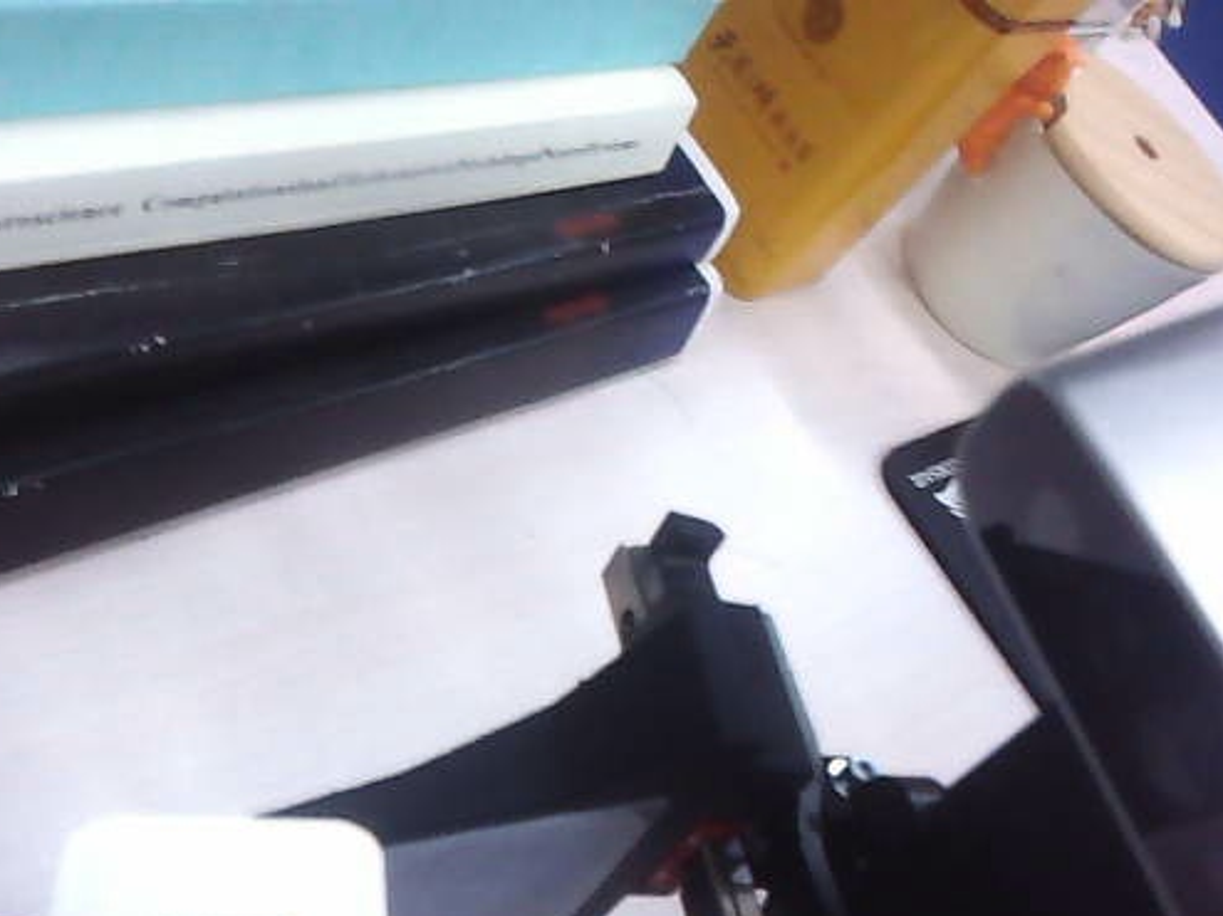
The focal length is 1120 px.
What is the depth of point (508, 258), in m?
0.27
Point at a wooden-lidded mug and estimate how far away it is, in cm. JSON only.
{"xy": [1070, 209], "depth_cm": 37.8}
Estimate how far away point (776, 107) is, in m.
0.34
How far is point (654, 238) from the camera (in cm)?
30.0
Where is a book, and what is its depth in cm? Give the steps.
Position in the image: (181, 186)
Edges: (179, 109), (193, 244)
Apparent size = sqrt((193 - 179)^2 + (244 - 109)^2) = 136 px
Physical size ≈ 2.6 cm
Depth = focal length * physical size / apparent size = 1120 * 2.6 / 136 = 21.4 cm
